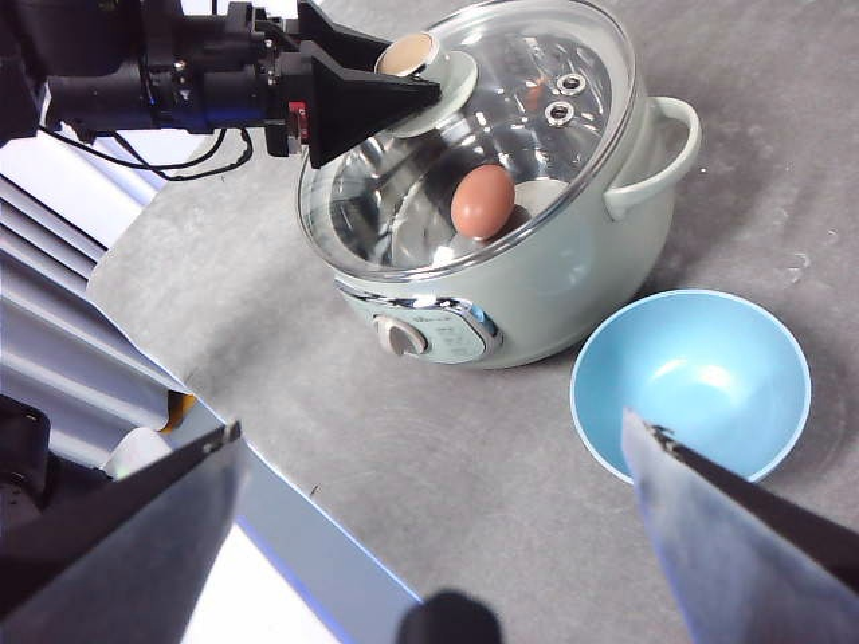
Counting only the direction the gripper points, the plate near (691,369) is ahead of the jaw tips by 21.6 centimetres.
When the steamer near (563,295) and the reddish-brown egg near (483,201) are compared by distance to the fingertips, the closer is the steamer.
Measured left/right from the fingertips, the plate near (691,369) sits 15.3 centimetres to the right.
